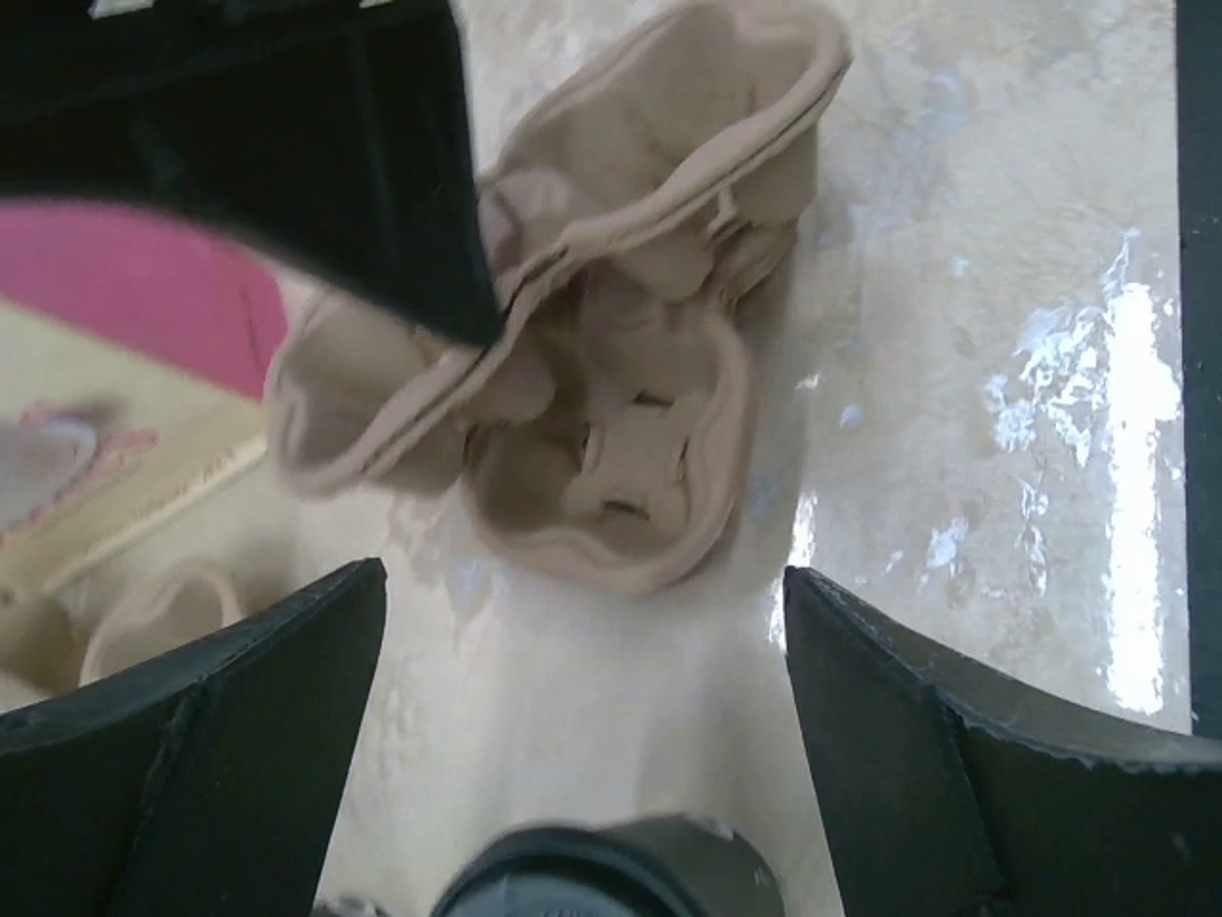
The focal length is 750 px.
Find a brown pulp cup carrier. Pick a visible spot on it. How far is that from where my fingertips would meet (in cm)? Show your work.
Where the fingertips would meet: pixel (582, 587), depth ≈ 14.8 cm
Brown pulp cup carrier: pixel (669, 234), depth ≈ 21.8 cm
Forward = object depth − fingertip depth = 21.8 − 14.8 = 7.0 cm
Right of the fingertips ≈ 2.2 cm
Down from the fingertips ≈ -9.2 cm
Total distance = √(forward² + right² + down²) = √(7.0² + 2.2² + (-9.2)²) = 11.8 cm
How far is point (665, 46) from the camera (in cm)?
24.0
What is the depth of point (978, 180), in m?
0.29
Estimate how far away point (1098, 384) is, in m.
0.26
